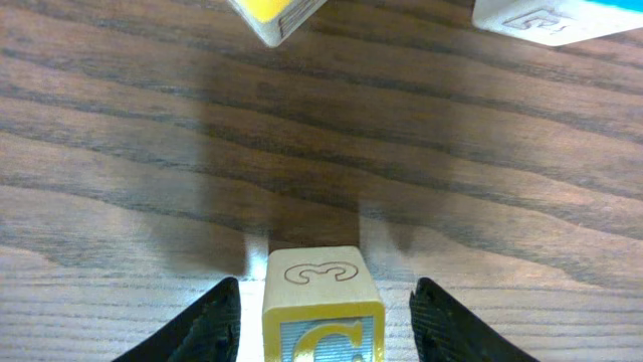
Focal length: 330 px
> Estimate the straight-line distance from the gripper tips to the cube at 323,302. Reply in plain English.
The separation between the fingertips and the cube at 323,302 measures 2.0 centimeters.
